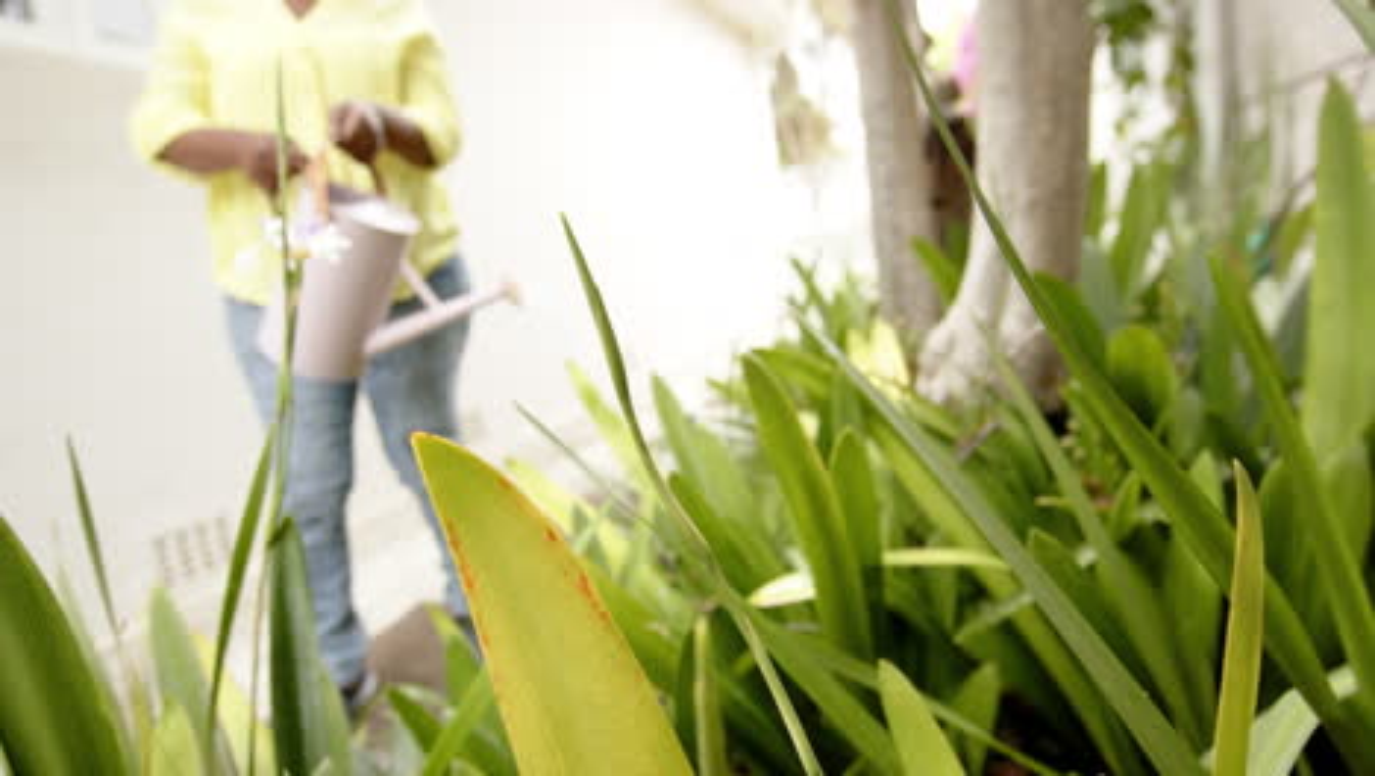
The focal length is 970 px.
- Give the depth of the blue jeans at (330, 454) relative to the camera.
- 1.732 meters
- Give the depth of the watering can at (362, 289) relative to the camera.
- 1.540 meters
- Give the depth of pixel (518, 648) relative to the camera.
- 0.764 meters
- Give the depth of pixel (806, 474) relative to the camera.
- 1.297 meters
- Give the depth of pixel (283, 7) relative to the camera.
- 1.477 meters
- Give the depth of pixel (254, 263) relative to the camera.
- 1.671 meters
